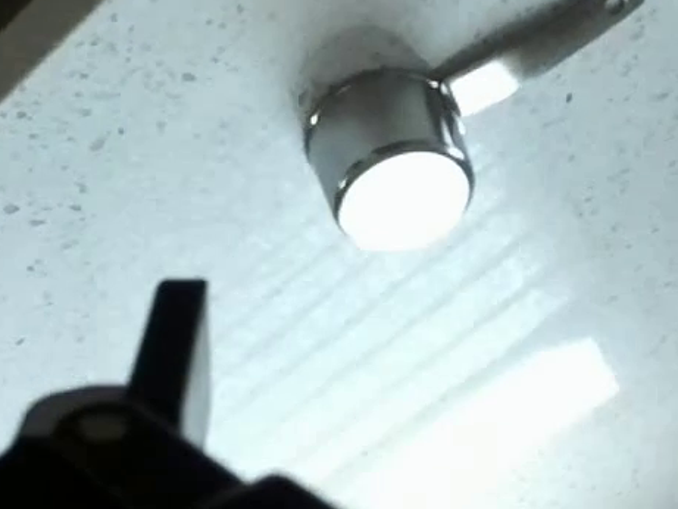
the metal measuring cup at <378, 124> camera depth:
0.331 m
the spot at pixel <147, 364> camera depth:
0.131 m
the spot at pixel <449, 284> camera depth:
0.430 m
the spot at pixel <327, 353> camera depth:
0.442 m
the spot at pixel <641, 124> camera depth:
0.392 m
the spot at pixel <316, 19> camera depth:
0.326 m
